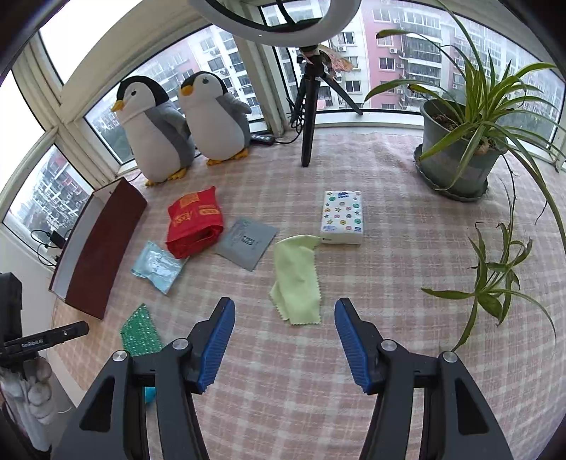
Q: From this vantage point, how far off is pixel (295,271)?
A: About 26.1 cm.
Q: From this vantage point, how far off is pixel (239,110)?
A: About 36.5 cm.
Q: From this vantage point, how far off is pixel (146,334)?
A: About 26.3 cm.
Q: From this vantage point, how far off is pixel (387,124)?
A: About 38.9 cm.
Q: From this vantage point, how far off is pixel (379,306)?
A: About 23.1 cm.
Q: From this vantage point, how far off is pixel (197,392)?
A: About 6.0 cm.
